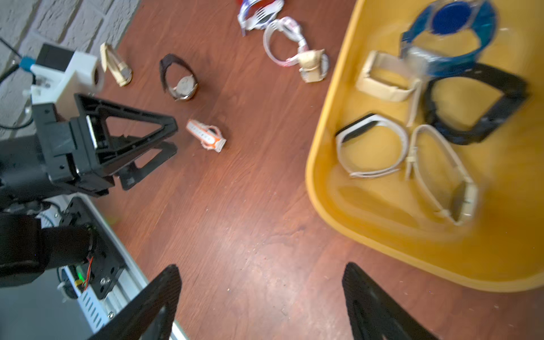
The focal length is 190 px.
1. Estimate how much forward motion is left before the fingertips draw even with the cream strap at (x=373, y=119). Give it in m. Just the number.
0.142
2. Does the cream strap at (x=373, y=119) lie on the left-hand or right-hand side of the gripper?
right
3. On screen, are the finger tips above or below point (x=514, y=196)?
below
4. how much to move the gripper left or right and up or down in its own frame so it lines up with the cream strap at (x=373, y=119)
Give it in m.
right: 0.114, then up: 0.040
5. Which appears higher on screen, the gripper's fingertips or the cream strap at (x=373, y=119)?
the cream strap at (x=373, y=119)
